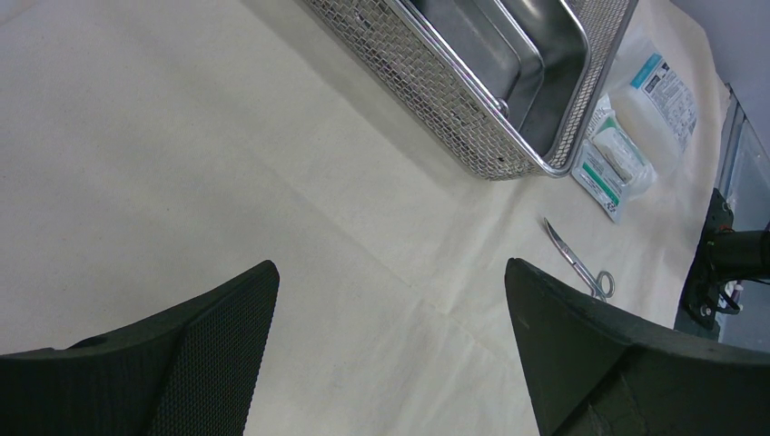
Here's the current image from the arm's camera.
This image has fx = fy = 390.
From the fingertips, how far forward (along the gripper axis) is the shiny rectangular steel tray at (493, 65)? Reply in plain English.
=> The remaining forward travel before the fingers are even with the shiny rectangular steel tray is 24.6 cm.
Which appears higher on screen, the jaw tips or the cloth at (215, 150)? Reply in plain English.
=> In the 2D image, the cloth at (215, 150) appears higher than the jaw tips.
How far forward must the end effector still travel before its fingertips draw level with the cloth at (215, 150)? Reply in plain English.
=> The cloth lies ahead of the gripper tips, along the gripper axis, by 9.2 cm.
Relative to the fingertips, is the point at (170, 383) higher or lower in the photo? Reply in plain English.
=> The point at (170, 383) is lower in the photo.
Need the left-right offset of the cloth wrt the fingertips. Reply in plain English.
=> Seen from the wrist camera, the cloth is offset from the fingertips by 10.1 cm to the left.
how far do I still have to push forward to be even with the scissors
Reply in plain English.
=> Projected onto the approach axis, the distance from the fingertips to the scissors comes to 12.5 cm.
